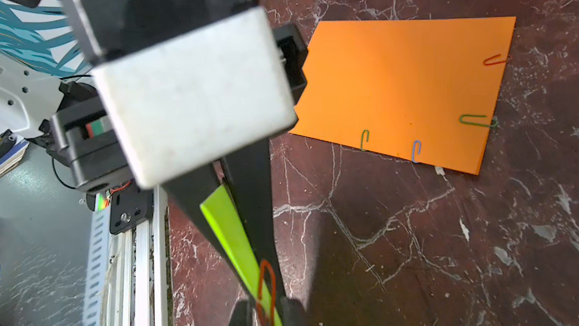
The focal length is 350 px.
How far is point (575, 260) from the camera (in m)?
0.231
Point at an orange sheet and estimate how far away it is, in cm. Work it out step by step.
Position in the image: (397, 77)
Opposite edges: (385, 154), (414, 20)
Apparent size = sqrt((414 - 385)**2 + (154 - 20)**2) = 137 px
True size ~ 14.5 cm
Depth = focal length * true size / apparent size = 350 * 14.5 / 137 = 37.0 cm
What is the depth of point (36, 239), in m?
0.564
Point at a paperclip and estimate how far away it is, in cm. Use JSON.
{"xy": [493, 125], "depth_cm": 29.1}
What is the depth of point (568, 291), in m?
0.226
